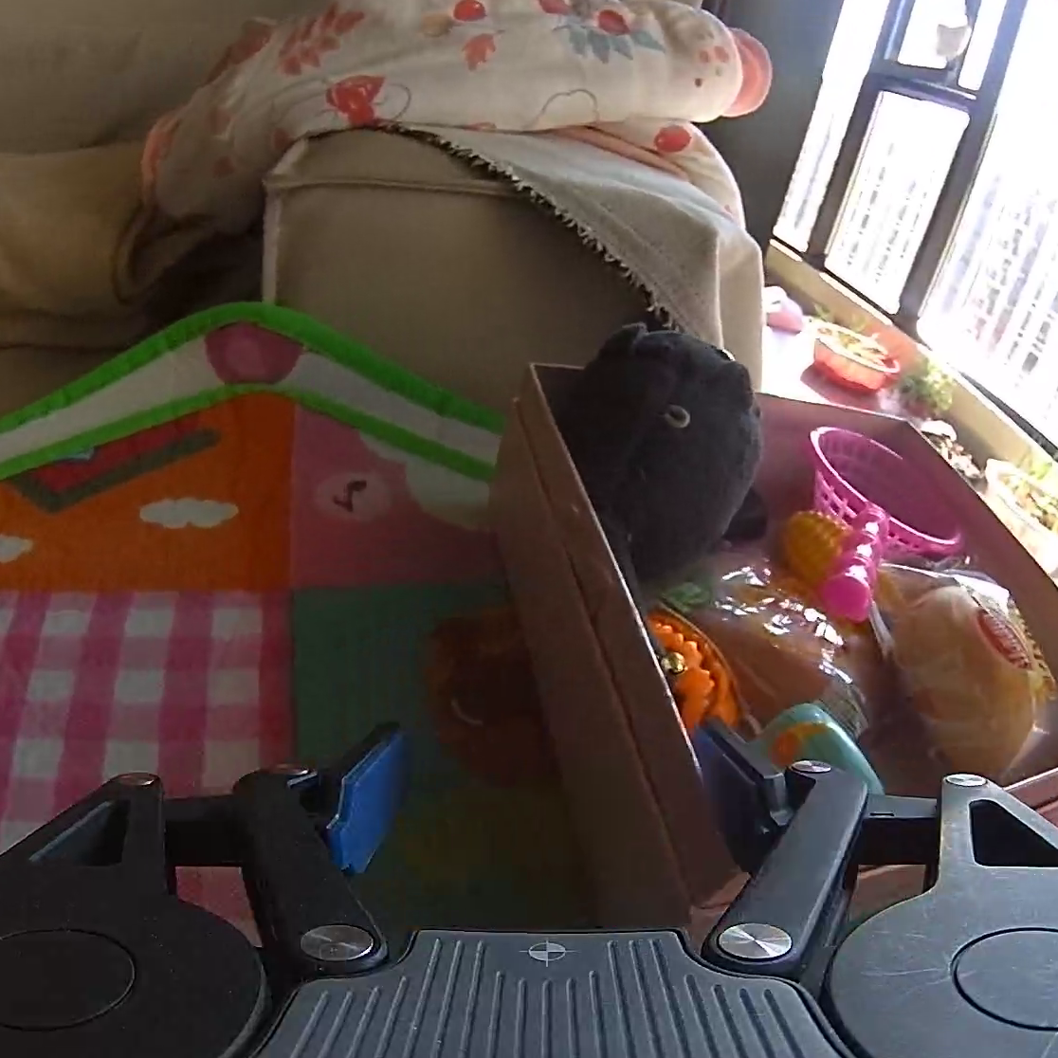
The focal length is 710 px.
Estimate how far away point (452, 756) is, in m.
0.20
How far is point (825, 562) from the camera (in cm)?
24.6
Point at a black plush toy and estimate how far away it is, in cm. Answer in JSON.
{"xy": [661, 420], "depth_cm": 20.6}
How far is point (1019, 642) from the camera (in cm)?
19.1
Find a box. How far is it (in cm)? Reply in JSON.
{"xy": [661, 866], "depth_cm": 13.6}
